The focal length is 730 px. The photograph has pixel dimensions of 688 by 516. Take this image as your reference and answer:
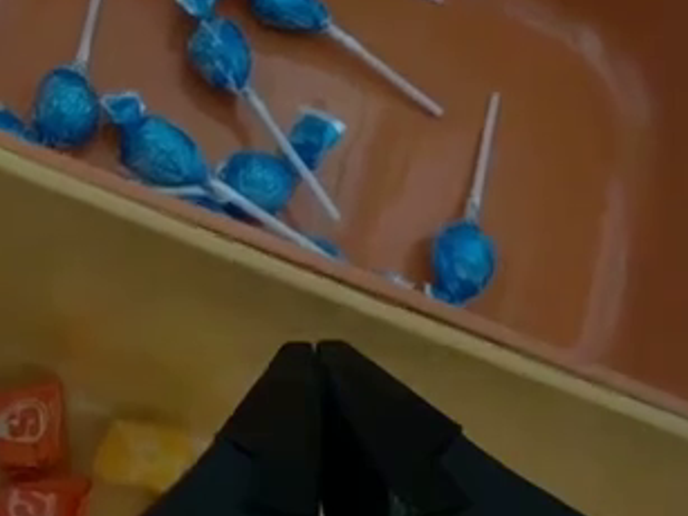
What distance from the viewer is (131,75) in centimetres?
23.2

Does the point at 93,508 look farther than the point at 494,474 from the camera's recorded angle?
Yes

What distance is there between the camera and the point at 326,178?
247 millimetres

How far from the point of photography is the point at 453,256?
241mm

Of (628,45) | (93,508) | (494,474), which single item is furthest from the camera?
(628,45)

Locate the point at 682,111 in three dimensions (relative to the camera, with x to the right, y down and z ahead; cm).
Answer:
(12.1, -5.3, 28.1)

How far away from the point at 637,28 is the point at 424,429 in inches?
10.33

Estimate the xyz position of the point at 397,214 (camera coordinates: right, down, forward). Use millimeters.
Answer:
(17, -15, 254)

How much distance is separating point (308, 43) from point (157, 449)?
14.9 centimetres

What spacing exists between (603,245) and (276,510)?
24.2 cm

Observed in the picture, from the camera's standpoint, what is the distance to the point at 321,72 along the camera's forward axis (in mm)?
257

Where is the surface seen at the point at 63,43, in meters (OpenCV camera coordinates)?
(-0.092, -0.071, 0.227)

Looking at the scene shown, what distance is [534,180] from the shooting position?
10.86 inches

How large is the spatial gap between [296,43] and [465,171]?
0.075 m

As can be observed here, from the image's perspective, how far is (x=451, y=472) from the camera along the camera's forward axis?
6.8 centimetres

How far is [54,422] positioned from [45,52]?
11.9 centimetres

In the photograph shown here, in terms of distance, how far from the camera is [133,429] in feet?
0.627

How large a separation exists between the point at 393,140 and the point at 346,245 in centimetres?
4.4

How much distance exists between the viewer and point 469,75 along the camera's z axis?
27.7 cm

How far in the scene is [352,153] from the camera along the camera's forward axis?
0.831 ft

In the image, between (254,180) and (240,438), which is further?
(254,180)

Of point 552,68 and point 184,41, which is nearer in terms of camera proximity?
point 184,41

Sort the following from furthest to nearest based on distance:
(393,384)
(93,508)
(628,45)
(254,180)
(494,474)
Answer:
1. (628,45)
2. (254,180)
3. (93,508)
4. (393,384)
5. (494,474)
